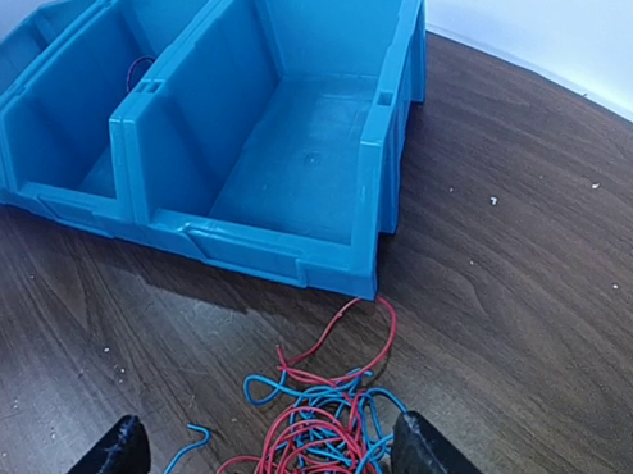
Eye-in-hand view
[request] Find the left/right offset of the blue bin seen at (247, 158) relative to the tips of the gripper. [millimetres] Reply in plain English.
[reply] The TCP must translate sideways to align with the blue bin seen at (247, 158), by 16 mm to the left.
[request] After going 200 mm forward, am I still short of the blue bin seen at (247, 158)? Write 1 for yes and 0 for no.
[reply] 1
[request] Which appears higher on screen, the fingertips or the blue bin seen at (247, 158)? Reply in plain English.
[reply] In the image, the blue bin seen at (247, 158) appears higher than the fingertips.
